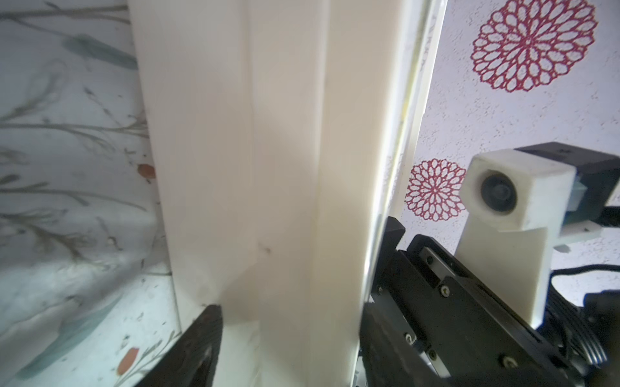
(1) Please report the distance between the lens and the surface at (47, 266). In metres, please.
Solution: Roughly 0.069 metres from the viewpoint.
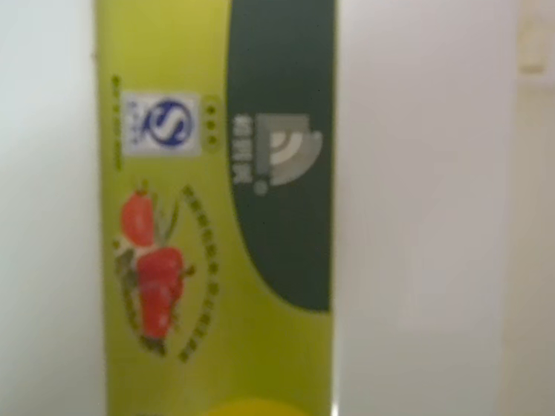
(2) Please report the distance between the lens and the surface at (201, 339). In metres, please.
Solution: Roughly 0.068 metres from the viewpoint.
